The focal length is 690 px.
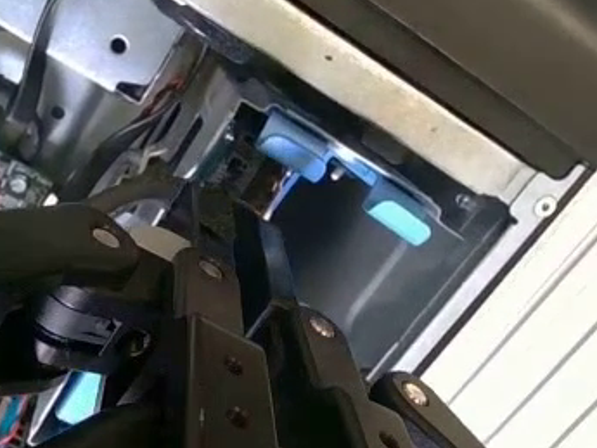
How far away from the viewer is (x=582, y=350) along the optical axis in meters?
0.402

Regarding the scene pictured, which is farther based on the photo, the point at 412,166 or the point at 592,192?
the point at 592,192

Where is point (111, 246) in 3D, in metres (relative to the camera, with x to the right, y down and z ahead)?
(-0.030, 0.004, 0.108)

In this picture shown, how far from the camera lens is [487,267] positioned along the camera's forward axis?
0.171 metres

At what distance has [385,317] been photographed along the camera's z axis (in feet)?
0.647

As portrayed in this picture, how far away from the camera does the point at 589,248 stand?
1.239 feet

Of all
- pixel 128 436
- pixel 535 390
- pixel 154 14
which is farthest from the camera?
pixel 535 390

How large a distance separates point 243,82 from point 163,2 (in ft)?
0.088

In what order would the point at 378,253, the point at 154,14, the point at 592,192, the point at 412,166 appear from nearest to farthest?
the point at 412,166
the point at 154,14
the point at 378,253
the point at 592,192

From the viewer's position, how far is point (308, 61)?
13.9cm

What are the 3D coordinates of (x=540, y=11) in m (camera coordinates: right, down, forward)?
(0.047, -0.042, 0.145)

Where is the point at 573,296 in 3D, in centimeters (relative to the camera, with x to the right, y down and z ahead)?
(14.5, 4.0, 38.7)

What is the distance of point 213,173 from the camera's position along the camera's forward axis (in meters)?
0.164

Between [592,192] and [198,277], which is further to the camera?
[592,192]

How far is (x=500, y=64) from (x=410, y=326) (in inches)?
2.72

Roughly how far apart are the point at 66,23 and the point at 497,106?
120 millimetres

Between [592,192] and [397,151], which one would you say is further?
[592,192]

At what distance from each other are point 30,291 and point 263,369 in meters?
0.035

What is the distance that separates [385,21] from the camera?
140mm

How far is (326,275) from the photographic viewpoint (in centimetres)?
23.5

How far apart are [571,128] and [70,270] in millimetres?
110

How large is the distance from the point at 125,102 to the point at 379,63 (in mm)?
176

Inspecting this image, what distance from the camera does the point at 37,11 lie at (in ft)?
0.623
